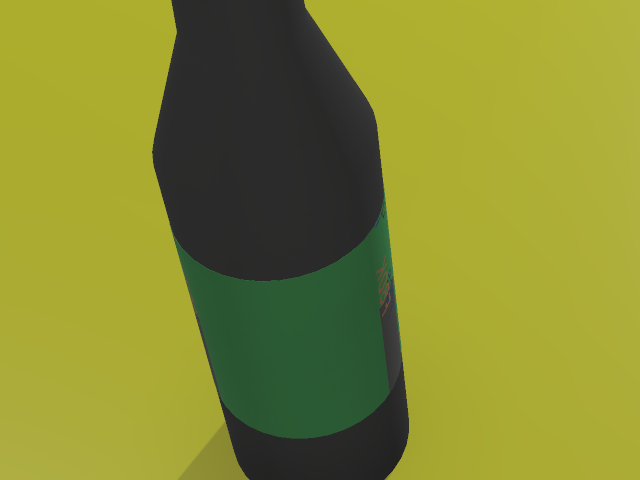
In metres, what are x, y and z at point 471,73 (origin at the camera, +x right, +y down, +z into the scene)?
(0.063, -0.069, 0.585)

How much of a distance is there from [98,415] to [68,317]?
4.7 cm

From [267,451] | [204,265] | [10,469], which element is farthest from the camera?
[10,469]

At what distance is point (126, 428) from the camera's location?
0.486 meters

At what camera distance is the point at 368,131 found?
1.199 feet

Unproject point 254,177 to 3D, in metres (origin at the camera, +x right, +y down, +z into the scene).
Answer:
(-0.016, -0.015, 0.349)

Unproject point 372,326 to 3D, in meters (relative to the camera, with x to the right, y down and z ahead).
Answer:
(0.015, 0.025, 0.405)

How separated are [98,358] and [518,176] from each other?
0.173 meters

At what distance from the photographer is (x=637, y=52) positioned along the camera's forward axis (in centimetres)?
58.2

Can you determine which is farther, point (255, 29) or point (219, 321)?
point (219, 321)

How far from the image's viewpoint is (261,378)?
1.336 feet

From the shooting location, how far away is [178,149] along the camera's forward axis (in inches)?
13.99

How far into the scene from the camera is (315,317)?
386 mm

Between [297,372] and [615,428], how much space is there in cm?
12.3

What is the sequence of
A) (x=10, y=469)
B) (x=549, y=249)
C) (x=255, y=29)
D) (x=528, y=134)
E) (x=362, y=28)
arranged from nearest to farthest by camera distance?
(x=255, y=29)
(x=10, y=469)
(x=549, y=249)
(x=528, y=134)
(x=362, y=28)

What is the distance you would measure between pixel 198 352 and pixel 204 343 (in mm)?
84

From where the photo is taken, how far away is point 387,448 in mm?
452

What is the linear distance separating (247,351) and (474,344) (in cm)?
12.0

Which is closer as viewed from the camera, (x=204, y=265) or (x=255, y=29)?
(x=255, y=29)

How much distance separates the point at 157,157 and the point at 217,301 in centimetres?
4.5

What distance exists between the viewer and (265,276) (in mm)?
371

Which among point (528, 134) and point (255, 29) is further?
point (528, 134)

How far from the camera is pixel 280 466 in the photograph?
44.3cm
